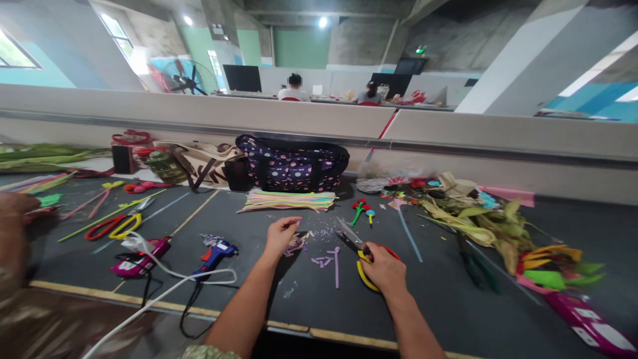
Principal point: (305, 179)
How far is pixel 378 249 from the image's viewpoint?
1.288 ft

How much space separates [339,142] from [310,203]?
0.318 metres

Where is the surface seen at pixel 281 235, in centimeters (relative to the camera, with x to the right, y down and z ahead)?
(-5.7, 17.4, 36.8)

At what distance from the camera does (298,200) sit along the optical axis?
56.6 centimetres

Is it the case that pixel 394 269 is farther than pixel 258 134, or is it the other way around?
pixel 258 134

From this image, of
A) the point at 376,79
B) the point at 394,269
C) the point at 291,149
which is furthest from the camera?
the point at 376,79

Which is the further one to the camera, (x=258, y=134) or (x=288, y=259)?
(x=258, y=134)

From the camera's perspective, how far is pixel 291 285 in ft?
1.197

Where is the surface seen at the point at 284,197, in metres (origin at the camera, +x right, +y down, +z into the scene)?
(-0.079, 0.084, 0.572)

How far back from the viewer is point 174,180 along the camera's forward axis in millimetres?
708

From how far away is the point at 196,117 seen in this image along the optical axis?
1.835 ft

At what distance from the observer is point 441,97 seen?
2810mm

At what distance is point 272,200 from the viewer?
56.0 cm

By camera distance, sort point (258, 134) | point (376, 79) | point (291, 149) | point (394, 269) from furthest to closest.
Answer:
1. point (376, 79)
2. point (258, 134)
3. point (291, 149)
4. point (394, 269)

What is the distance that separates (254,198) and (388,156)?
559 mm

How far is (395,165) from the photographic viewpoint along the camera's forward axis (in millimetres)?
641

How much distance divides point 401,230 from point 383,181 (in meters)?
0.243

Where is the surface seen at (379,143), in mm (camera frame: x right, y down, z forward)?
(259, -167, 553)

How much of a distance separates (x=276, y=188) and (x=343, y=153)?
1.011ft

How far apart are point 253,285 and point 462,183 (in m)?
0.775

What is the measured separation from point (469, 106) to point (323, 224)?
8.295 feet

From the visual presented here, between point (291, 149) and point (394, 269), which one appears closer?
point (394, 269)

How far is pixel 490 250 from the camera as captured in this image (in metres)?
0.473
